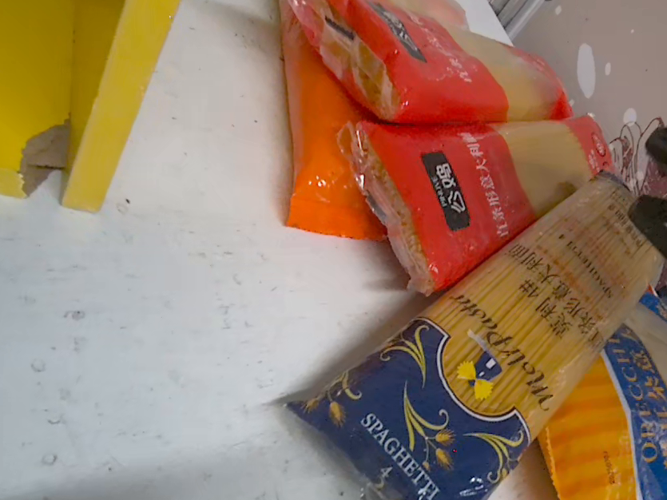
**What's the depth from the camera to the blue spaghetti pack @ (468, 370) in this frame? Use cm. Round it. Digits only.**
23

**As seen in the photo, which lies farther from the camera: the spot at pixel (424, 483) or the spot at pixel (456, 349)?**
spot at pixel (456, 349)

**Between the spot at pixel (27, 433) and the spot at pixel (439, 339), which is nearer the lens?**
spot at pixel (27, 433)

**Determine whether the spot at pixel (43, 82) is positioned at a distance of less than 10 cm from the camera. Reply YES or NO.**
NO

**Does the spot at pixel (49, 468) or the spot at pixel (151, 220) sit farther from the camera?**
spot at pixel (151, 220)

